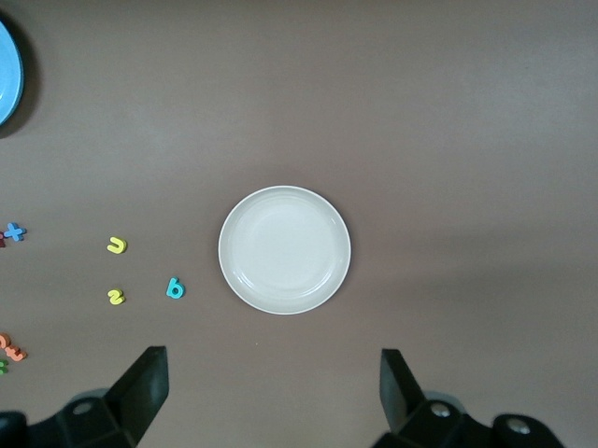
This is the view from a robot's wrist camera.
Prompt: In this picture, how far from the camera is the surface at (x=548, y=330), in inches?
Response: 22.7 in

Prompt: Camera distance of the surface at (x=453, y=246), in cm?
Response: 56.0 cm

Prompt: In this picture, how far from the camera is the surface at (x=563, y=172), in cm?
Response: 53.8 cm

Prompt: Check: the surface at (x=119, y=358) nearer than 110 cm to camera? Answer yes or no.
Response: yes

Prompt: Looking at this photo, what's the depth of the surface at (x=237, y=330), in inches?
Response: 23.3 in

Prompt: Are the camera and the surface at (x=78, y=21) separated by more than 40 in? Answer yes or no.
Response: no

